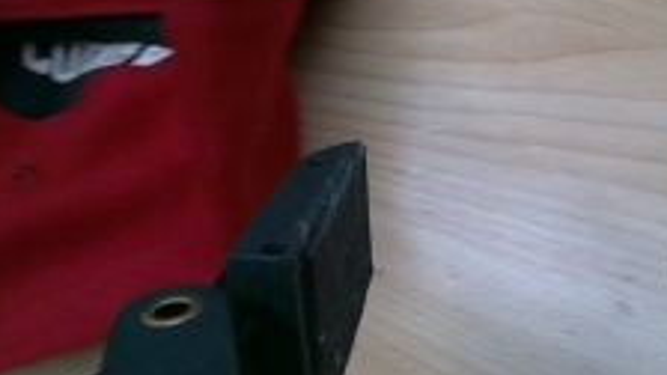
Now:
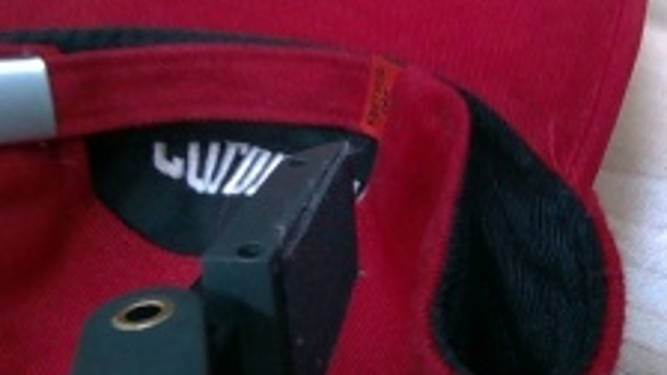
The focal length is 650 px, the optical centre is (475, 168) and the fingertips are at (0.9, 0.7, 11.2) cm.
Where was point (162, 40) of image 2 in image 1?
out of view
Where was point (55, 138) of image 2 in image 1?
out of view
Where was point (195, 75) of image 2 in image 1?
out of view
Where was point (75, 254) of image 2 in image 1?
out of view
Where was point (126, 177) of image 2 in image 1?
[2, 70]
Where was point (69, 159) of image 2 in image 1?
out of view
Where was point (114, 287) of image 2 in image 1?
out of view
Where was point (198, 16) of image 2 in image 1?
out of view
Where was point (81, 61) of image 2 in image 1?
out of view
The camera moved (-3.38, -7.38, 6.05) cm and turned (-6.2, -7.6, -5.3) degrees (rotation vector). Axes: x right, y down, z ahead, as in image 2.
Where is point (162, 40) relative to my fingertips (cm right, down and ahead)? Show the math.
In image 1: out of view, so can't triangulate
Depth: about 15.7 cm
Right of the camera = (x - centre x) * depth / focal length = (162 - 475) * 15.7 / 650 = -7.6 cm
Down from the camera = (y - centre y) * depth / focal length = (40 - 168) * 15.7 / 650 = -3.1 cm
From the fingertips = (right, down, depth) - fingertips = (-7.6, -3.1, 15.7) - (0.9, 0.7, 11.2) = (-8.5, -3.8, 4.5) cm
Is that point where the fingertips would close? no
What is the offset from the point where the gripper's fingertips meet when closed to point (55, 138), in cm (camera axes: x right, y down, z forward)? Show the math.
In image 1: out of view, so can't triangulate
Depth: about 15.2 cm
Right of the camera = (x - centre x) * depth / focal length = (55 - 475) * 15.2 / 650 = -9.8 cm
Down from the camera = (y - centre y) * depth / focal length = (138 - 168) * 15.2 / 650 = -0.7 cm
From the fingertips = (right, down, depth) - fingertips = (-9.8, -0.7, 15.2) - (0.9, 0.7, 11.2) = (-10.7, -1.4, 4.0) cm
Is that point where the fingertips would close? no
